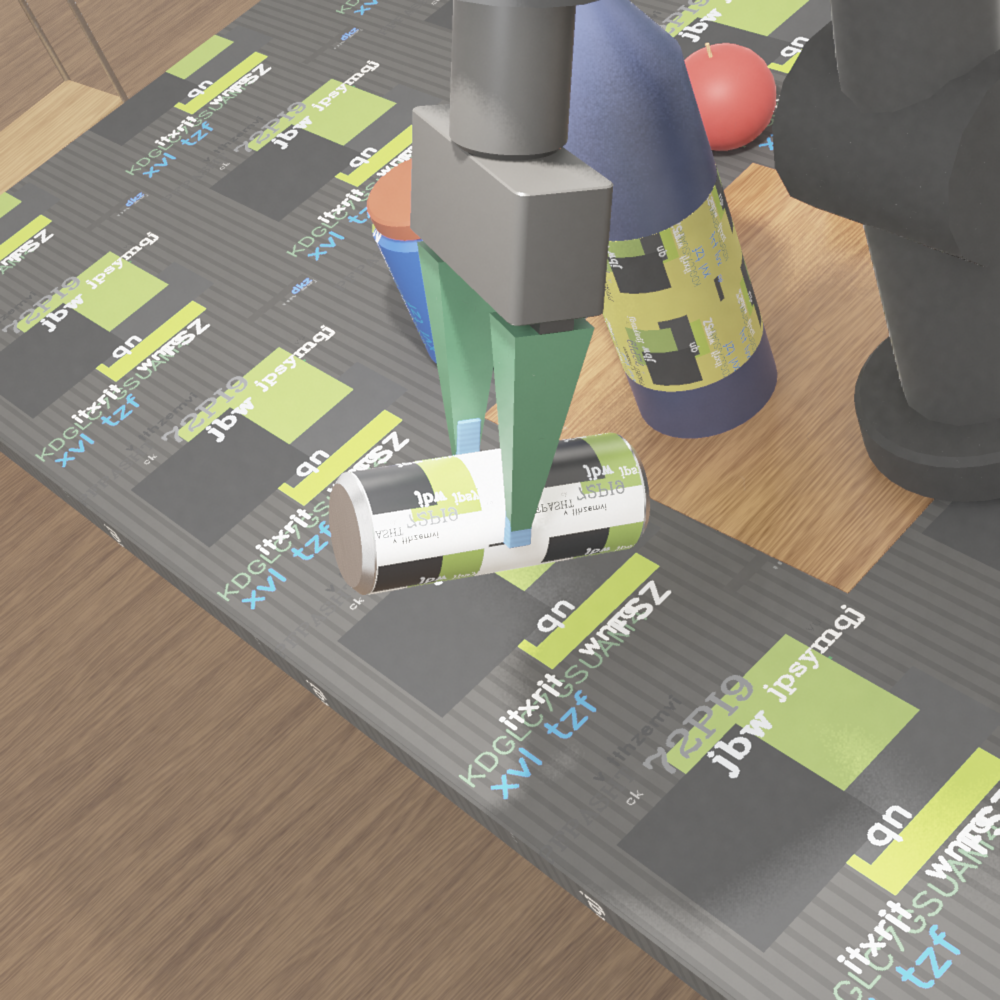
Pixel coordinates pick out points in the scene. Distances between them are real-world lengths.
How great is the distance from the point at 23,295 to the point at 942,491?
2.607 ft

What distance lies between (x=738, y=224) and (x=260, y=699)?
1270 millimetres

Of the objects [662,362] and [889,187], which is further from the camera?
[662,362]

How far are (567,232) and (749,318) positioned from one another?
0.40m

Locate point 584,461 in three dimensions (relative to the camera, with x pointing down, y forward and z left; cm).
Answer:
(-1.7, 80.5, -3.7)

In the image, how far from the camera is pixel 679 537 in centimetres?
106.0

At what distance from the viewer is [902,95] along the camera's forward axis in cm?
86.0

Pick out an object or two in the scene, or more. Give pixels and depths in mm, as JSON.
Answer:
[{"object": "can", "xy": [467, 515], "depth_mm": 779}]

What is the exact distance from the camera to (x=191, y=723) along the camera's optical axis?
234.9 cm

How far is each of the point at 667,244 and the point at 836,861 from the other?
34.4 cm

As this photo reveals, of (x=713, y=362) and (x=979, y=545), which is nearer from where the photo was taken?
(x=979, y=545)

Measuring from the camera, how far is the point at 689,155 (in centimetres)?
98.7

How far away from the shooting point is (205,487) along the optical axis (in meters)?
1.23

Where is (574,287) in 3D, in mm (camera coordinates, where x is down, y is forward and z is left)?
(-81, 707, -28)

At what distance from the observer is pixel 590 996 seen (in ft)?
6.21

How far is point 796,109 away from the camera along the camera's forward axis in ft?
2.98

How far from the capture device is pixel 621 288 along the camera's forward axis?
1.04 metres

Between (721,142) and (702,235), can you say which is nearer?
(702,235)
